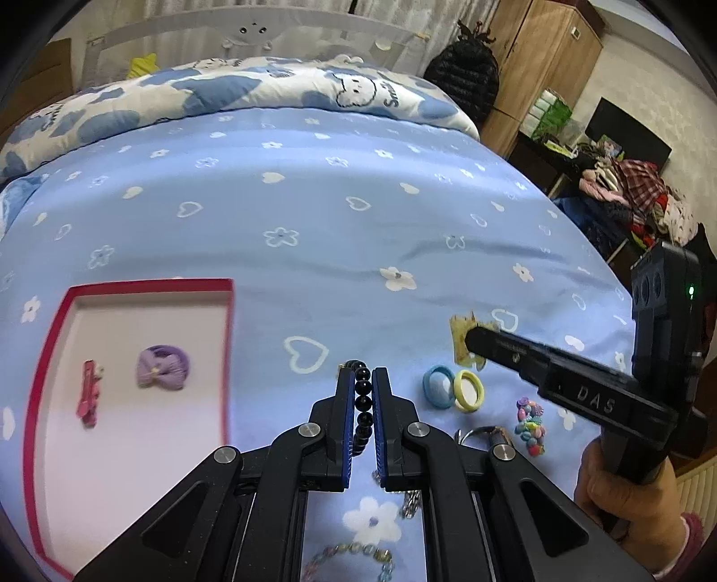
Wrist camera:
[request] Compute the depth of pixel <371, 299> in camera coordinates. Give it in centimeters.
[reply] 26.2 centimeters
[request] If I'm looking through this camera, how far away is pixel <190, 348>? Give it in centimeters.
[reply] 18.6 centimeters
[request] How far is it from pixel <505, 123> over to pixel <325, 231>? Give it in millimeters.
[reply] 2168 millimeters
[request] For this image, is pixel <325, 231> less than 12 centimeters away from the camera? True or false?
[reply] false
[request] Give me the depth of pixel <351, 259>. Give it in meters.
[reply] 0.289 meters
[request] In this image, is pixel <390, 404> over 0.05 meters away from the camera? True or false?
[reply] true
